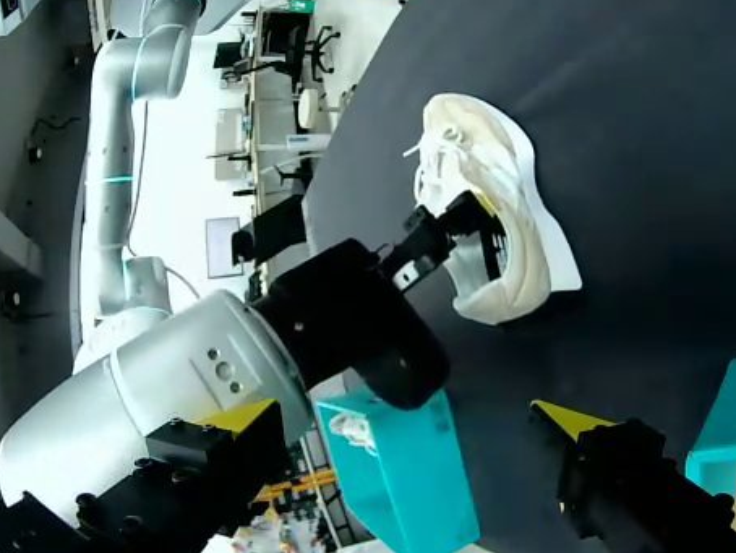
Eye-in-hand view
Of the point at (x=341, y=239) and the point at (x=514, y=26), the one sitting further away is the point at (x=341, y=239).
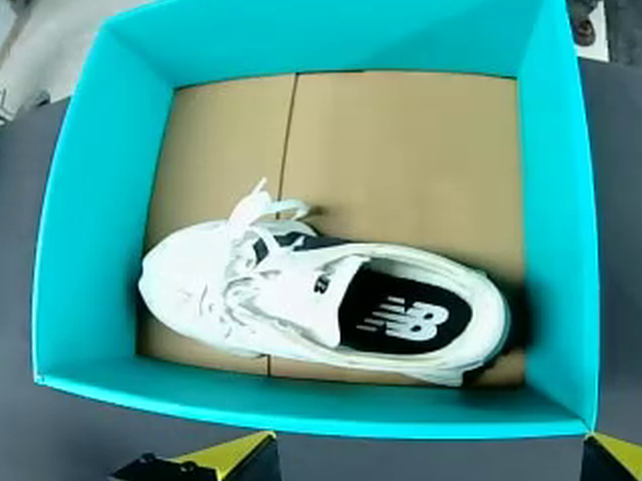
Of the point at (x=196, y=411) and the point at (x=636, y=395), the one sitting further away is the point at (x=636, y=395).
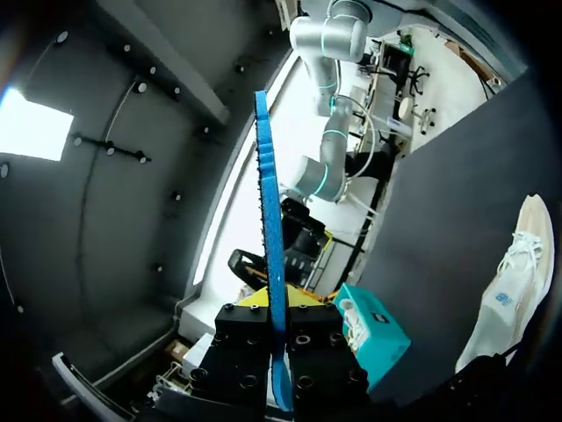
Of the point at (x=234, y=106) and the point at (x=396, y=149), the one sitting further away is the point at (x=234, y=106).
